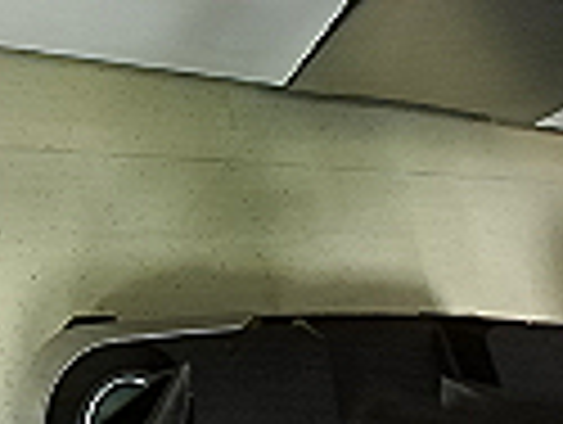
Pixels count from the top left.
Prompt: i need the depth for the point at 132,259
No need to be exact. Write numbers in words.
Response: Fifty-nine centimetres.

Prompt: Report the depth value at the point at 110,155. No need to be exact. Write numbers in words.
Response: Sixty-two centimetres.

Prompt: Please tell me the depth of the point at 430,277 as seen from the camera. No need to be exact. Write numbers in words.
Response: Eighty-three centimetres.

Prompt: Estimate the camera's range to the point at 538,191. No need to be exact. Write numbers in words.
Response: One hundred seven centimetres.

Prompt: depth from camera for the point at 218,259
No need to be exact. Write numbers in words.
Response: Sixty-five centimetres.

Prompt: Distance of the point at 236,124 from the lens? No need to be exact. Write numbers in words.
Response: Seventy-three centimetres.

